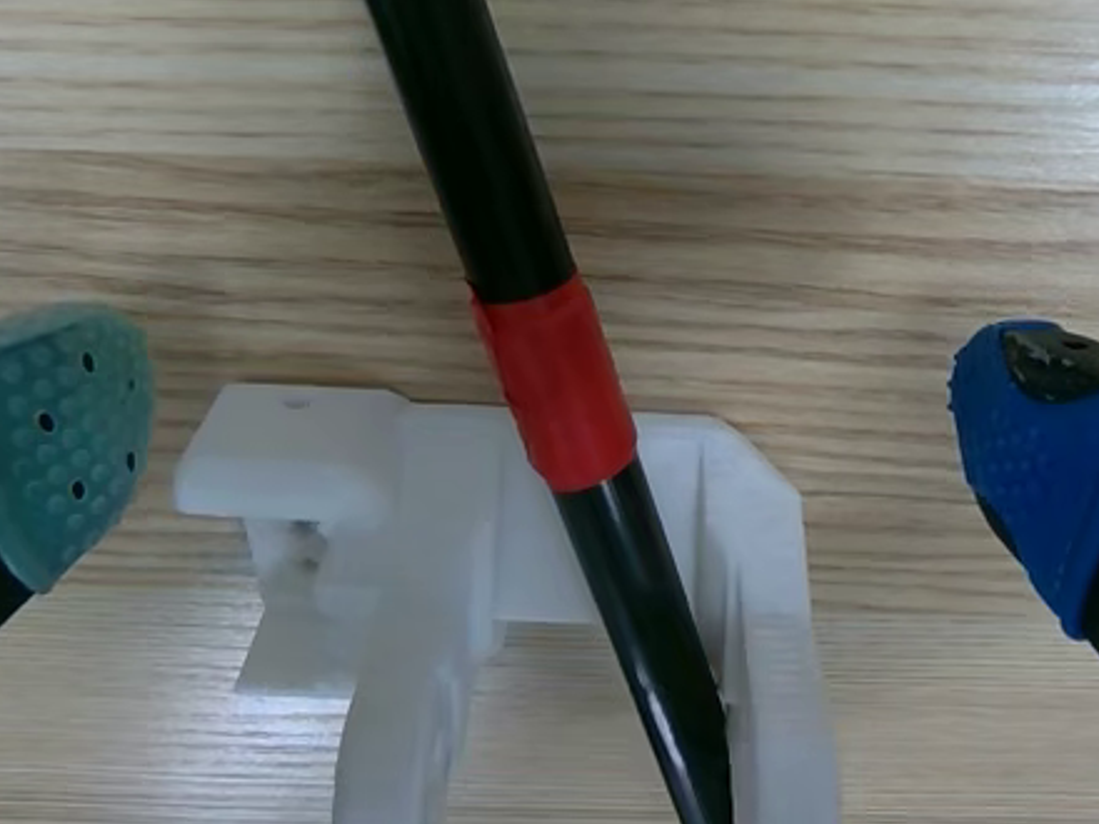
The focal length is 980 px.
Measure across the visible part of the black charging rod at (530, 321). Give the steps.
Physical size ≈ 1.3 cm
Opposite edges: (485, 338), (591, 299)
Apparent size = sqrt((591 - 485)^2 + (338 - 299)^2) = 113 px
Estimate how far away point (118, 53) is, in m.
0.127
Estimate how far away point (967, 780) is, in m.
0.208
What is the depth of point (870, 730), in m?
0.200
